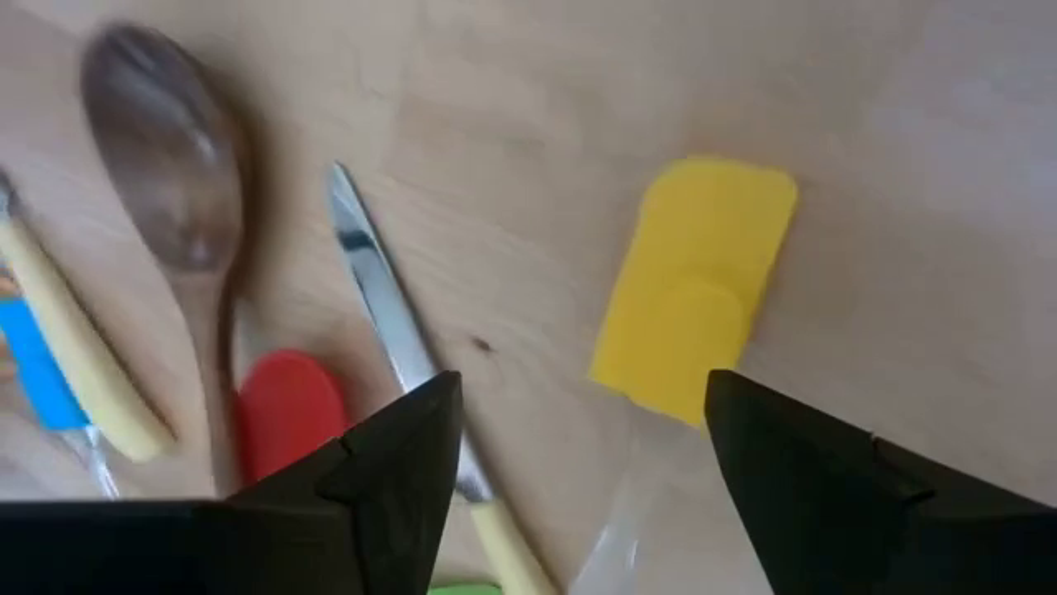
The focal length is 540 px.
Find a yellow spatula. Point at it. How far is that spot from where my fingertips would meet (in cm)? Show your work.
Where the fingertips would meet: pixel (582, 393), depth ≈ 10.9 cm
Yellow spatula: pixel (694, 286), depth ≈ 12.1 cm
Ahead = object depth - fingertip depth = 12.1 - 10.9 = 1.2 cm
Right of the fingertips ≈ 2.7 cm
Down from the fingertips ≈ -2.2 cm
Distance = √(ahead² + right² + down²) = √(1.2² + 2.7² + (-2.2)²) = 3.7 cm
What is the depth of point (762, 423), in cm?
8.4
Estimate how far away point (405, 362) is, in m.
0.161
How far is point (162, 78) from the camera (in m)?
0.141
